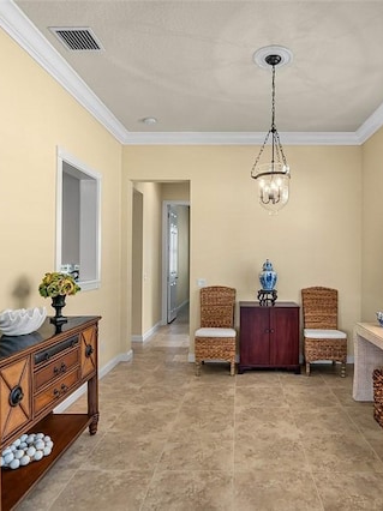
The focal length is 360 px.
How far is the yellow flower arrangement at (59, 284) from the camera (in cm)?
264.5
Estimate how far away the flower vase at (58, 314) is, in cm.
264.0
